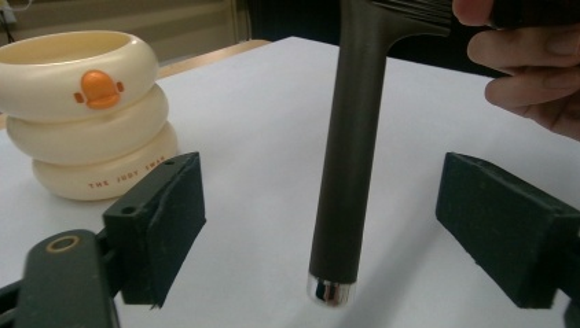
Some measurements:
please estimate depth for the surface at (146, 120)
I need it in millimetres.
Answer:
208
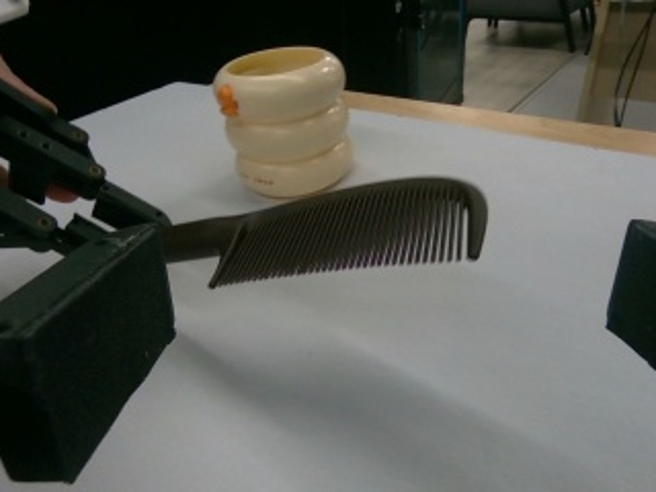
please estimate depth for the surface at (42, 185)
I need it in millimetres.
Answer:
234
